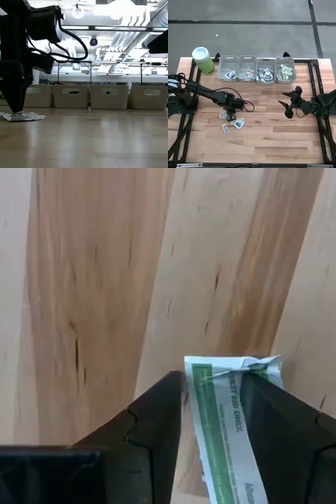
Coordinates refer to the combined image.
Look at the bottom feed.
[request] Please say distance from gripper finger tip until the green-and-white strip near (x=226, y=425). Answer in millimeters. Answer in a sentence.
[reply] The Euclidean distance from the gripper fingertips to the green-and-white strip near (x=226, y=425) is 14 mm.
